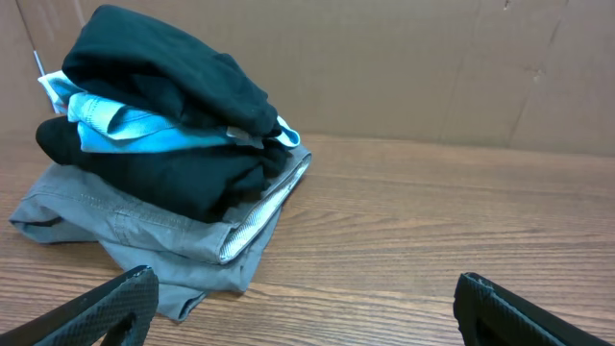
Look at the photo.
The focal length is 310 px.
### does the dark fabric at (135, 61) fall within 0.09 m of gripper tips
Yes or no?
no

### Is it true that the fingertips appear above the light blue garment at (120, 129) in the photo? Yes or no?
no

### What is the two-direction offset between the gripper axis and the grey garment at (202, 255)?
left by 0.09 m / down by 0.11 m

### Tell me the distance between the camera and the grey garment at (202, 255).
roughly 0.27 m

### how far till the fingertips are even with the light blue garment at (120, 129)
roughly 0.17 m

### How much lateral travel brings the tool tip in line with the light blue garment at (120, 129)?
left by 0.15 m

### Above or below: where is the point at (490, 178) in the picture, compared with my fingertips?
above

